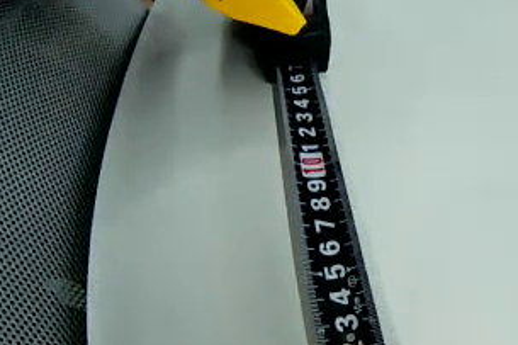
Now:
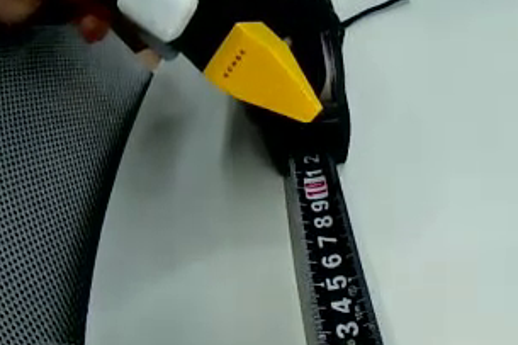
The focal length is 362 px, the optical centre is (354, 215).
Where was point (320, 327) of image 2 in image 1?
[306, 212]
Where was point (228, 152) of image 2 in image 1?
[222, 69]
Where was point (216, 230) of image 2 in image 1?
[212, 139]
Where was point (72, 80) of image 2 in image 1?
[70, 23]
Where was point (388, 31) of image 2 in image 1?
out of view
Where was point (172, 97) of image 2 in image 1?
[168, 28]
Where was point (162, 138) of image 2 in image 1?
[160, 65]
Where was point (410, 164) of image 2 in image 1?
[393, 74]
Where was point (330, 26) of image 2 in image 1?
out of view
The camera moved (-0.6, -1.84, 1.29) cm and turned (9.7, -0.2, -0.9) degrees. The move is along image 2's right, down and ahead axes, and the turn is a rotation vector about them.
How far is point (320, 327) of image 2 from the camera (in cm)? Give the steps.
Match in image 1: (306, 212)
Lens distortion: small
With the camera's turn undone = (306, 212) rotated by (-9.7, 0.2, 0.9) degrees = (306, 273)
Disparity in y = 273 - 327 = -54 px
Pixels from centre = 273 - 215 = 58 px
Depth = (focal length * move down - pixels from centre * move ahead) / disparity = (362 * (-1.84) - 58 * 1.29) / (-54) = (-666.08 - 74.82) / (-54) = -740.9 / (-54) = 13.7 cm
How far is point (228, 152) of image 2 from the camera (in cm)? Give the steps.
Match in image 1: (222, 69)
Lens distortion: too large to triangulate
Depth: about 20.2 cm
